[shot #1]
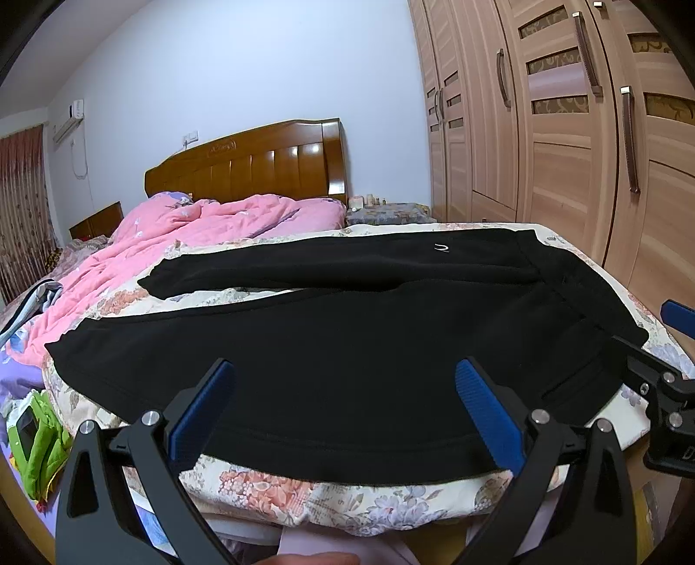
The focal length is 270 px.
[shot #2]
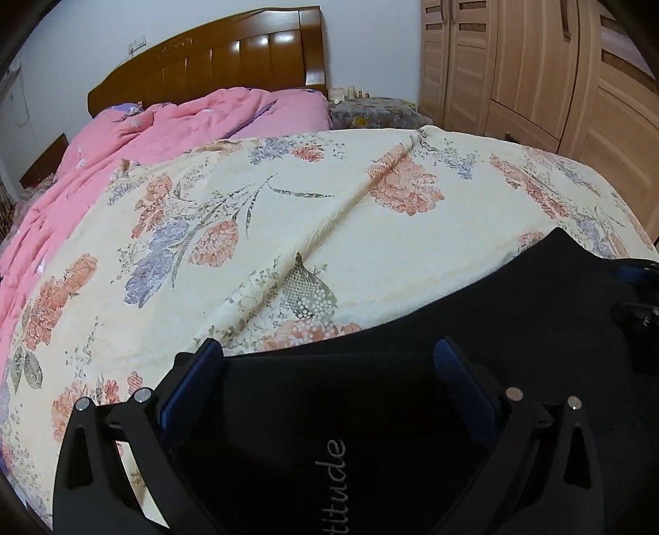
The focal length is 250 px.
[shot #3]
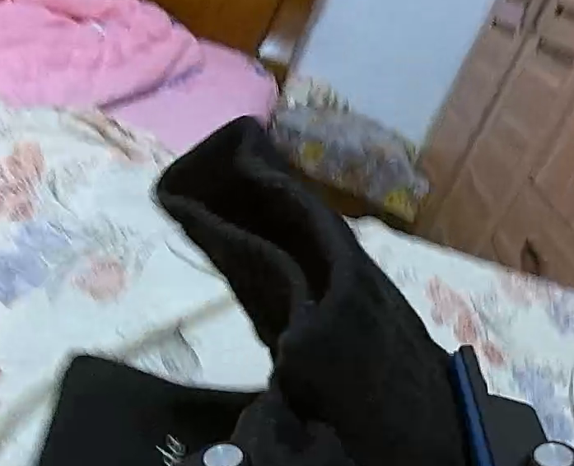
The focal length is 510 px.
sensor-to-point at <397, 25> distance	1.716m
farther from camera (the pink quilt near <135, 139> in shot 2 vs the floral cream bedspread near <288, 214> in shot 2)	The pink quilt
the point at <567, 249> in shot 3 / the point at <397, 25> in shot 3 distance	1.130m
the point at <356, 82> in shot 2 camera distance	1.250m
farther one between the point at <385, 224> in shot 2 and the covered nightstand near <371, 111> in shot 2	The covered nightstand near <371, 111> in shot 2
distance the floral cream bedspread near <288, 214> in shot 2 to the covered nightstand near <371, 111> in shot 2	1.174m
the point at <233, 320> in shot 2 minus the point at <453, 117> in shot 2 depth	-0.824m
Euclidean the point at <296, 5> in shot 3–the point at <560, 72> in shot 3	0.904m
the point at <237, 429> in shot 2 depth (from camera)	0.091m
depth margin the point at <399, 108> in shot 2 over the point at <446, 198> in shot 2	0.897m
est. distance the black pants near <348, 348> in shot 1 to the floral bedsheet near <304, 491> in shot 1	0.141m
